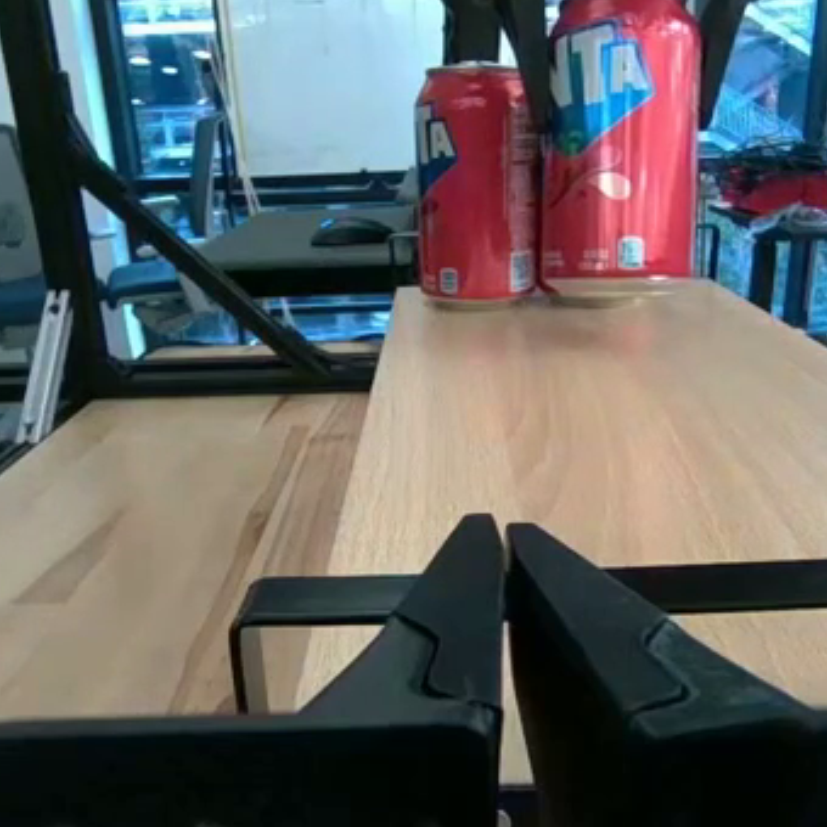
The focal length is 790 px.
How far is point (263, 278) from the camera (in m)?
1.170
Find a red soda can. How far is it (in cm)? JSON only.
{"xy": [619, 186], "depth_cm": 33.1}
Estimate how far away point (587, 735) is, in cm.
6.8
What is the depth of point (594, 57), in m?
0.316
